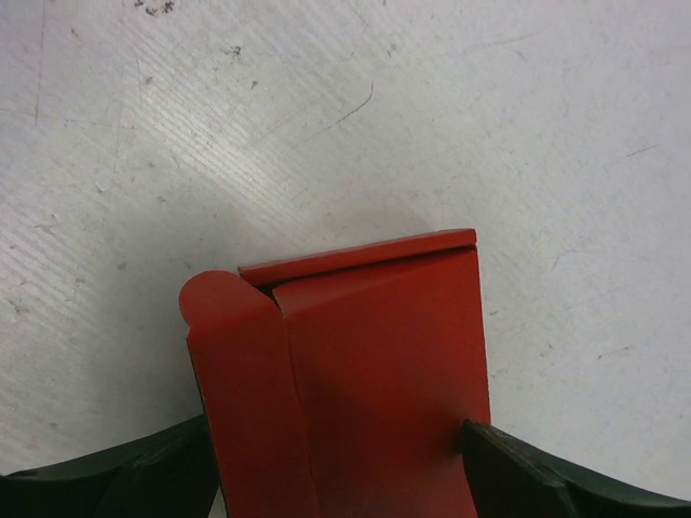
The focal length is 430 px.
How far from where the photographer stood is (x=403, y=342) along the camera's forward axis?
0.120 m

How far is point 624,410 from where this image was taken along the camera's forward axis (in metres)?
0.220

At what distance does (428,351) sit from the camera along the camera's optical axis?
0.124 m

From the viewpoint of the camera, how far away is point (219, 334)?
0.094 m

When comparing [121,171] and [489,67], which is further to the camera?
[489,67]

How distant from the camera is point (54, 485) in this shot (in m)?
0.065

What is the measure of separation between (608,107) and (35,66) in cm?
22.5

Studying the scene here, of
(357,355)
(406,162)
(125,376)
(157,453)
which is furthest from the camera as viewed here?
(406,162)

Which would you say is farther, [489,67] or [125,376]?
[489,67]

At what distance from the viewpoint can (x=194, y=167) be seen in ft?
0.456

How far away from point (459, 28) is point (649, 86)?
0.108m

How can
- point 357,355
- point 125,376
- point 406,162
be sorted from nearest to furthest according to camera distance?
point 357,355 < point 125,376 < point 406,162

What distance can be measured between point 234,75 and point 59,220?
71 millimetres

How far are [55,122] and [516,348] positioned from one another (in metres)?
0.195

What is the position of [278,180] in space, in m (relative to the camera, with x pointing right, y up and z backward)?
(-0.023, 0.027, -0.149)

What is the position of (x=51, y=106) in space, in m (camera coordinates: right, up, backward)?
(-0.086, 0.045, -0.124)

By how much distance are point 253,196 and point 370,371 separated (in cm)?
7.1

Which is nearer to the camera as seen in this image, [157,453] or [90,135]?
[157,453]

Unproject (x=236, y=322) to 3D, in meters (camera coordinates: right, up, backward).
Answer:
(-0.024, -0.015, -0.095)

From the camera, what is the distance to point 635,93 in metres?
0.199

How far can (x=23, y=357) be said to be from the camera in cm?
12.9

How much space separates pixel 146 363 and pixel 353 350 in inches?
2.93

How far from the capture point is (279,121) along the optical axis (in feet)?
0.480
